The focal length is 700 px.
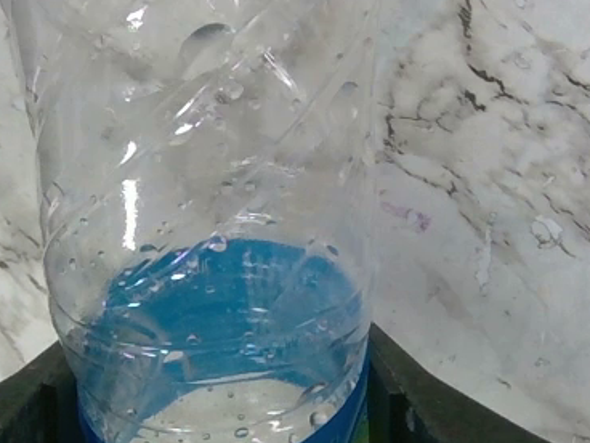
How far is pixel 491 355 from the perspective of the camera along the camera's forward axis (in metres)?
0.200

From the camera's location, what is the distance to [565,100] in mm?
174

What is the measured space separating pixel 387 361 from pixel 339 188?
9.2 centimetres

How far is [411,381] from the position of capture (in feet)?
0.341

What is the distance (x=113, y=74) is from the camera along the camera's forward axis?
8.27 inches

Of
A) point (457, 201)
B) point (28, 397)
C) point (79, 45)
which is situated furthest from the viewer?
point (79, 45)

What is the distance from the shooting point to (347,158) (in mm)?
197

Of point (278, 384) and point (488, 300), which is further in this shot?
point (488, 300)

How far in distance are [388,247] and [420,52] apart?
55 millimetres

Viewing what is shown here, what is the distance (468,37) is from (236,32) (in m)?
0.063

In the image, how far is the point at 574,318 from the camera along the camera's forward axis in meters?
0.188

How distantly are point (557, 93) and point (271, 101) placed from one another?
7.4 centimetres

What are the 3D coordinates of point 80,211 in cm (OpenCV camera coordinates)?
(-7.2, -0.3, 23.1)

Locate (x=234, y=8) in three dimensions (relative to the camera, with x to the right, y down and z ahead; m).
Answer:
(-0.017, -0.058, 0.193)

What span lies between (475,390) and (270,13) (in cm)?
12.2

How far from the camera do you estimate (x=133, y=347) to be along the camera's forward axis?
0.335 ft

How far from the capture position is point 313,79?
0.630ft

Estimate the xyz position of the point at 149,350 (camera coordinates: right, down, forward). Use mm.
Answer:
(-21, 19, 101)

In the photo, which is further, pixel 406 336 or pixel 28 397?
pixel 406 336

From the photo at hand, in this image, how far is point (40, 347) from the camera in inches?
10.46

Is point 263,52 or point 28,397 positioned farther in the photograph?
point 263,52

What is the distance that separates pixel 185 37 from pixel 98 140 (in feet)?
0.149

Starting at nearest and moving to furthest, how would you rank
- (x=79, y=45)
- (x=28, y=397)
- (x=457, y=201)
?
1. (x=28, y=397)
2. (x=457, y=201)
3. (x=79, y=45)
